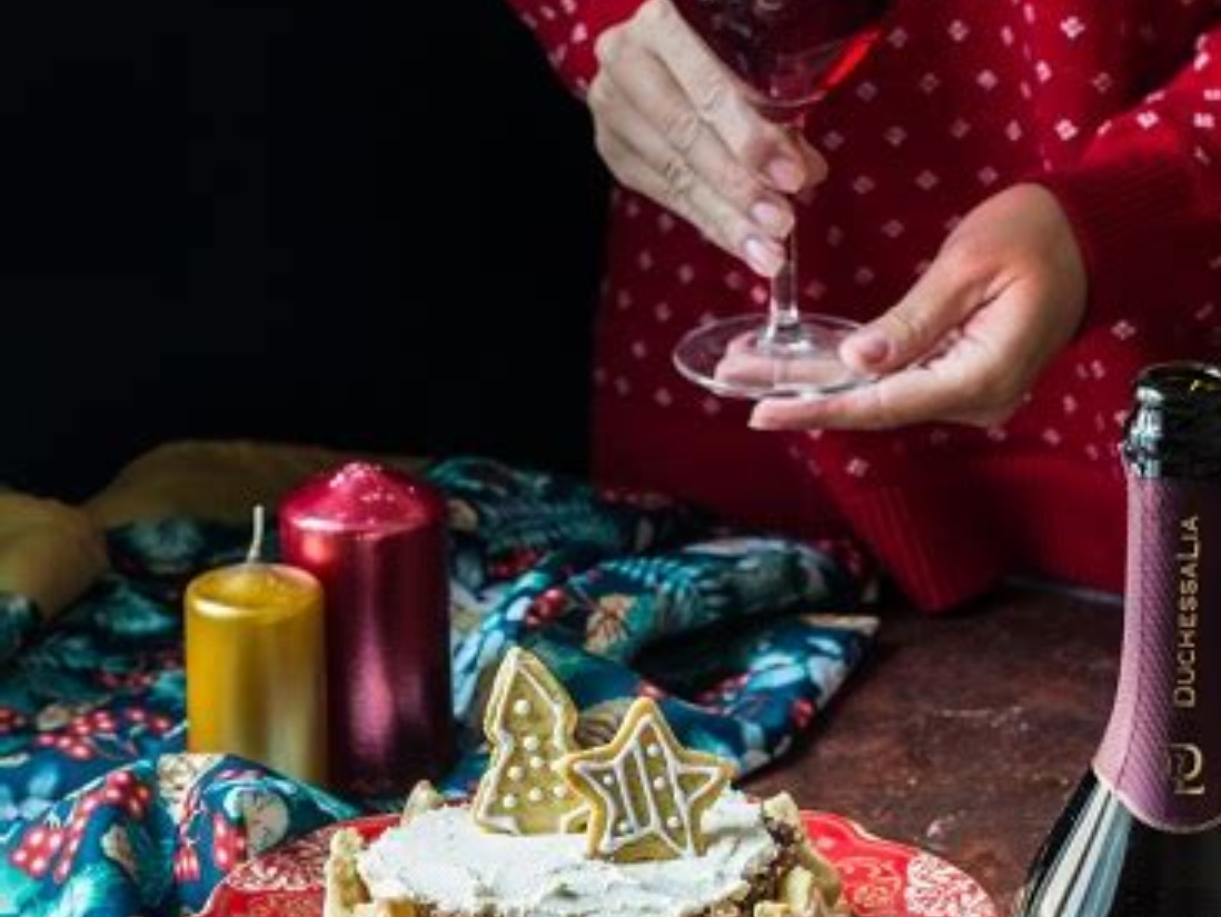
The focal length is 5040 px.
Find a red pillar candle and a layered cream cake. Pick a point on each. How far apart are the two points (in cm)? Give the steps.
Red pillar candle: at (378, 621), depth ≈ 184.0 cm
Layered cream cake: at (585, 911), depth ≈ 148.7 cm
Offset across the image ≈ 12.9 cm
Depth offset = 184.0 − 148.7 = 35.3 cm
Total distance = √(offset across the image² + depth offset²) = √(12.9² + 35.3²) = 37.6 cm
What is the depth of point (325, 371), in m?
2.44
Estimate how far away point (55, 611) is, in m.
1.98
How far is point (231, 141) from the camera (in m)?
2.37
